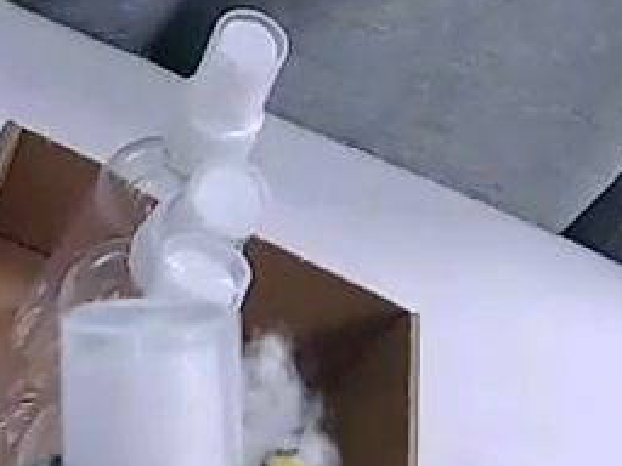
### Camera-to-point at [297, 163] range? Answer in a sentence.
It's roughly 467 mm from the lens.

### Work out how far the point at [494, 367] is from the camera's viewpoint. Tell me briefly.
439 mm.

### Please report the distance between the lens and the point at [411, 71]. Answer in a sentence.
It's roughly 465 mm from the lens.

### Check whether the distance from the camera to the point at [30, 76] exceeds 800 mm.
No

